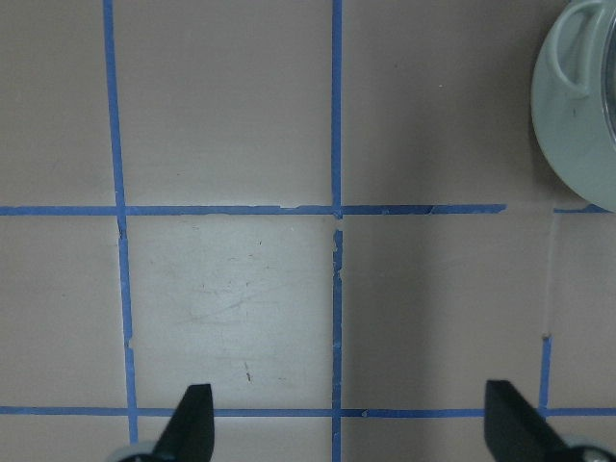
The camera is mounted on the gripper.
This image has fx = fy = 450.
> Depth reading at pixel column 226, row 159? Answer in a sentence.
The camera is 47.7 centimetres from pixel column 226, row 159.
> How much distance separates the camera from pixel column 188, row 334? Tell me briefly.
50.7 centimetres, roughly.
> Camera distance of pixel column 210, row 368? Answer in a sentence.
Pixel column 210, row 368 sits about 51.3 centimetres away.
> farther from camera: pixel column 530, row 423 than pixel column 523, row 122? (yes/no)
No.
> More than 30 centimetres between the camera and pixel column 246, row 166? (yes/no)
Yes.
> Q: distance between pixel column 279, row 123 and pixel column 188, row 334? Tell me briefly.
approx 25.5 centimetres
